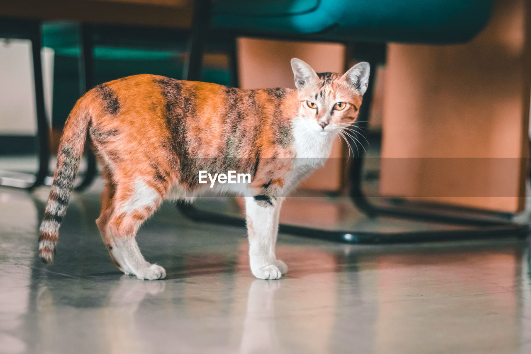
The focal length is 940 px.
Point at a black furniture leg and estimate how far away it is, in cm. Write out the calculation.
Position in the image: (83, 88)
Endpoints: (86, 24), (87, 187)
Span in pixels = √((87 − 86)² + (187 − 24)²) = 163 px
Real span ≈ 36.7 cm
Depth = focal length × real span / span in pixels = 940 × 36.7 / 163 = 211.6 cm
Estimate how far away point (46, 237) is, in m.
1.212
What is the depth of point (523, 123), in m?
1.803
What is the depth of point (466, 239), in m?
1.658
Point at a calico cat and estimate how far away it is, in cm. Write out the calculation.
Position in the image: (195, 141)
Endpoints: (52, 189), (357, 111)
Span in pixels = √((357 − 52)² + (189 − 111)²) = 315 px
Real span ≈ 43.0 cm
Depth = focal length × real span / span in pixels = 940 × 43.0 / 315 = 128.3 cm
